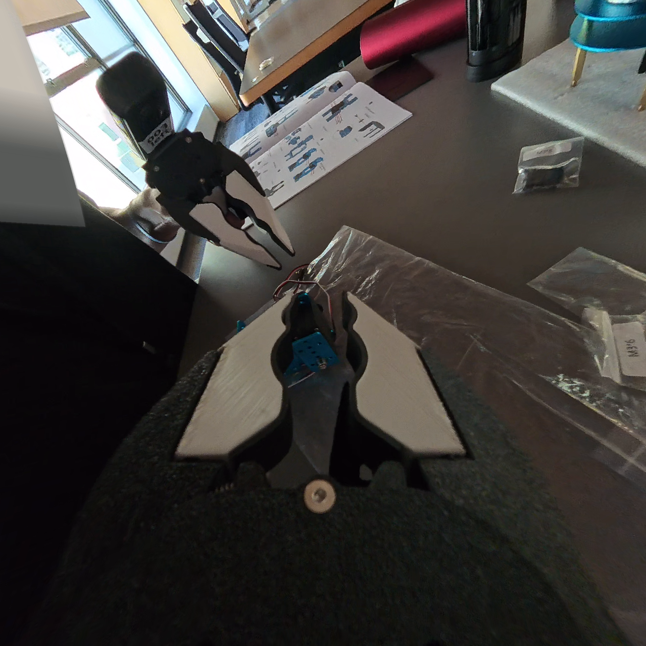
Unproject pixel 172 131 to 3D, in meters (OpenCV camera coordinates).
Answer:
(-0.145, -0.185, 0.262)

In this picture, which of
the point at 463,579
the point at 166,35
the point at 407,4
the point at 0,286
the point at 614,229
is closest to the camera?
the point at 463,579

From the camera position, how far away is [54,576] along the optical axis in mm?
174

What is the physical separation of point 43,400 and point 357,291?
252mm

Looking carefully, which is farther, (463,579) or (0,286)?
(0,286)

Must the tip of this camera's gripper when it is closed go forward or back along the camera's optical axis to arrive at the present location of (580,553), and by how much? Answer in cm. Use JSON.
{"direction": "back", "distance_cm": 3.8}

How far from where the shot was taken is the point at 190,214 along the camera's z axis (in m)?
0.267

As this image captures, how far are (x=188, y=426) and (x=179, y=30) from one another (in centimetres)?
509.8

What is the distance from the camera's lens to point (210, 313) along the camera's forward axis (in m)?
0.339

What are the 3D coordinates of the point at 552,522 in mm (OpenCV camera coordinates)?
(43, 38, 51)

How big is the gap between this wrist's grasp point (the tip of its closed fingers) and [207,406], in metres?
0.092

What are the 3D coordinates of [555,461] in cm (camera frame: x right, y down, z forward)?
(11.3, 6.7, 13.2)

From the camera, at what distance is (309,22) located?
0.996 metres

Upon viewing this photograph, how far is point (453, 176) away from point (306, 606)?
0.317 metres

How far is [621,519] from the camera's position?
11.3cm

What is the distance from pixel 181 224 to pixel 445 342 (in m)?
0.261

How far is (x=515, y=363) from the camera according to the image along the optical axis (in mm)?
160

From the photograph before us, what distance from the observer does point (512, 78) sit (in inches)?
11.41

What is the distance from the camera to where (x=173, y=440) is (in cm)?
6.5

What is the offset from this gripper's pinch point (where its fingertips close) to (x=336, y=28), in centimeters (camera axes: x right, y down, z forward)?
(4.1, -85.5, 64.7)

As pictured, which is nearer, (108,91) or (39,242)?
(108,91)

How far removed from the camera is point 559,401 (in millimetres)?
143

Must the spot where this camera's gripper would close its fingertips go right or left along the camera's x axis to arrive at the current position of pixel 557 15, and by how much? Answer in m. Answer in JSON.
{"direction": "right", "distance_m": 0.277}

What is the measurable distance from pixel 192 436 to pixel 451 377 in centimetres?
7.4

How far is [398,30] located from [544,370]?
537mm

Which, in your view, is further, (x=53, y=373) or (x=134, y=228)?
(x=134, y=228)

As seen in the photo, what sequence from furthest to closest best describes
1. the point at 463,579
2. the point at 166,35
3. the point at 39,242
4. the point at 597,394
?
the point at 166,35
the point at 39,242
the point at 597,394
the point at 463,579
